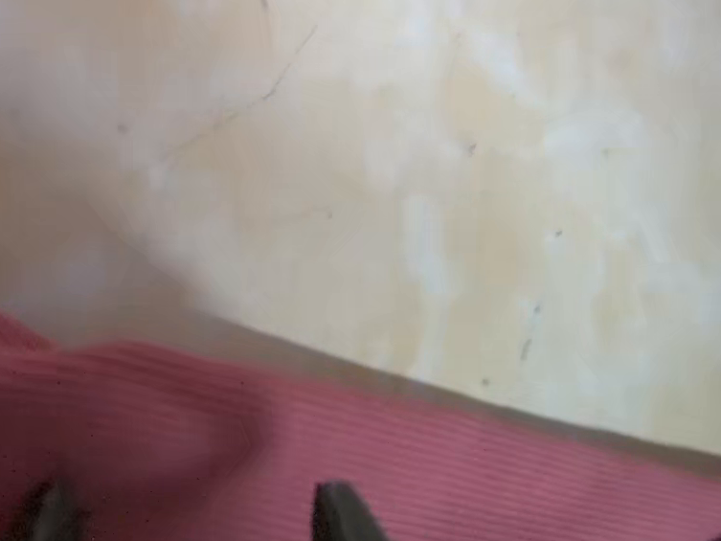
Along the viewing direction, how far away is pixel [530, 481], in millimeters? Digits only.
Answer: 168
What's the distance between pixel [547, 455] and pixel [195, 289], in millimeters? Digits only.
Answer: 96
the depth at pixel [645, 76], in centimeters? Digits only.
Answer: 22.9
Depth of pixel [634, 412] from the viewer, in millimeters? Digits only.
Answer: 209
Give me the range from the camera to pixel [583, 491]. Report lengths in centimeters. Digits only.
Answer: 17.9
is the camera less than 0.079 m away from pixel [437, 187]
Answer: No.
